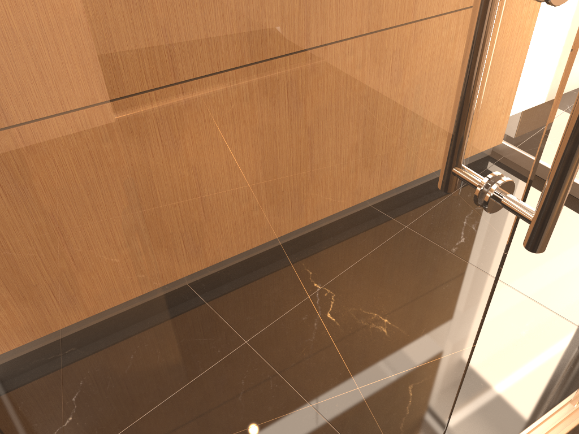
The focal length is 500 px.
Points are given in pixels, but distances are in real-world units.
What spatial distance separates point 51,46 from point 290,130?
0.17 meters

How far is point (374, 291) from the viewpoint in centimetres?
58

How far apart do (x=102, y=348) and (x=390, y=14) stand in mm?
340

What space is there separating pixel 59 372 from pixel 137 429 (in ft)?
0.42

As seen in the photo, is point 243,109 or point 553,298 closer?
point 243,109

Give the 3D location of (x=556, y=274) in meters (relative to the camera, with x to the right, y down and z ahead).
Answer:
(1.16, 0.25, 2.19)

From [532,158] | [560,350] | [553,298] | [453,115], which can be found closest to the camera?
[453,115]

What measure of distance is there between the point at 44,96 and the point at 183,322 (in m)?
0.23

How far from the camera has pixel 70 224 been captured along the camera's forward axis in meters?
0.33

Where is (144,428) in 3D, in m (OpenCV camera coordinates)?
(-0.14, 0.21, 0.49)

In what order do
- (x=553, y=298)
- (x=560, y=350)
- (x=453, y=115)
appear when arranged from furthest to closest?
(x=553, y=298)
(x=560, y=350)
(x=453, y=115)

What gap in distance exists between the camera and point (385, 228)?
518 millimetres

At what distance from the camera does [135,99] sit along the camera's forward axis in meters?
0.30

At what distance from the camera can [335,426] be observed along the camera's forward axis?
2.39ft

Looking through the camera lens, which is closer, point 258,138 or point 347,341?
point 258,138

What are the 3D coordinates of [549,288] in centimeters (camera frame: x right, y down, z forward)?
(110, 30, 213)

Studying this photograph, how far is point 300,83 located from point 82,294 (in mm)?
219

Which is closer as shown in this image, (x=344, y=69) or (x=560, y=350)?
(x=344, y=69)

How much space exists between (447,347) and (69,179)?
659mm

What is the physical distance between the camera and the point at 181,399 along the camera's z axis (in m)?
0.49

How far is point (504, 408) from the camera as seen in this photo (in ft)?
5.64

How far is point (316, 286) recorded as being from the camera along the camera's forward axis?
0.51 metres

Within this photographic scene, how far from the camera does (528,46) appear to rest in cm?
48
